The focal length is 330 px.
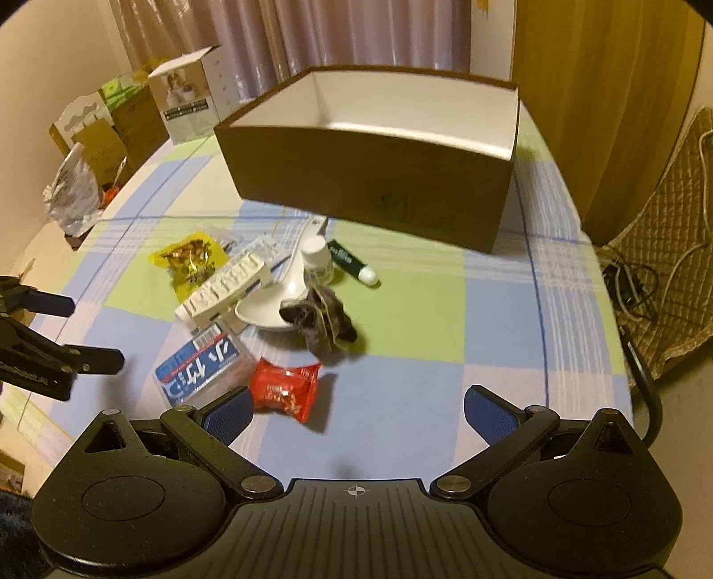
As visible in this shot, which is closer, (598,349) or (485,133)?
(598,349)

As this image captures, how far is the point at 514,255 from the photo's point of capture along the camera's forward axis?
31.1 cm

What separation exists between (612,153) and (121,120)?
1.53 meters

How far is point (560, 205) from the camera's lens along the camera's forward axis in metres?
0.34

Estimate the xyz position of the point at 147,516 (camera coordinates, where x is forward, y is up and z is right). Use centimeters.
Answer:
(4.2, -3.6, -3.6)

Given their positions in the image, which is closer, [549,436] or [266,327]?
[549,436]

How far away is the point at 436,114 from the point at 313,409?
43.6cm

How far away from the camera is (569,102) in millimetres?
493

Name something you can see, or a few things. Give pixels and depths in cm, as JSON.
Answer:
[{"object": "brown container", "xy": [370, 178], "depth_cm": 30.2}, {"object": "tablecloth", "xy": [401, 401], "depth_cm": 24.3}, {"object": "red snack packet", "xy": [285, 390], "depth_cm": 23.1}]

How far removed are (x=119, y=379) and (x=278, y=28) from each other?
1487 mm

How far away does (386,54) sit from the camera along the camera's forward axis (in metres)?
1.10

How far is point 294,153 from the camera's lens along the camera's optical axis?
12.34 inches

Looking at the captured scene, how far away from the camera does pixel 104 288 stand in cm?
35.7

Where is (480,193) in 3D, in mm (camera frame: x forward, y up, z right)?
(260, 100, 108)

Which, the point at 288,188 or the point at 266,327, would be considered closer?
the point at 266,327

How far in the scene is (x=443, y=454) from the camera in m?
0.21

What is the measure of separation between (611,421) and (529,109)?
0.73 m

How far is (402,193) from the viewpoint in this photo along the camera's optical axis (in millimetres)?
300
